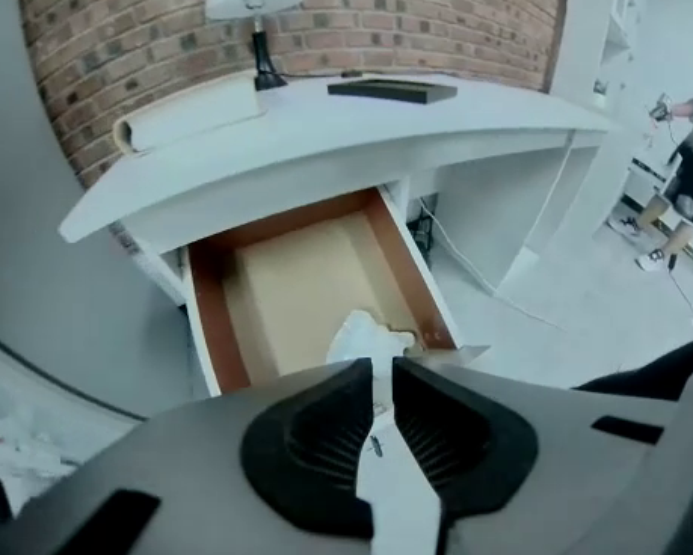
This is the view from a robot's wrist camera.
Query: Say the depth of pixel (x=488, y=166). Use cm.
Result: 61.7 cm
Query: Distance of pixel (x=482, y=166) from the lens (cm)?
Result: 64.2 cm
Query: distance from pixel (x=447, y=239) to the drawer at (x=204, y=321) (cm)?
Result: 98.1 cm
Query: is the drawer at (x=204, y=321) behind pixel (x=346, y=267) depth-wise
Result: Nope
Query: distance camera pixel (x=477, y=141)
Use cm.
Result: 24.5 cm
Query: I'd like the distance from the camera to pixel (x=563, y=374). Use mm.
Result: 643 mm
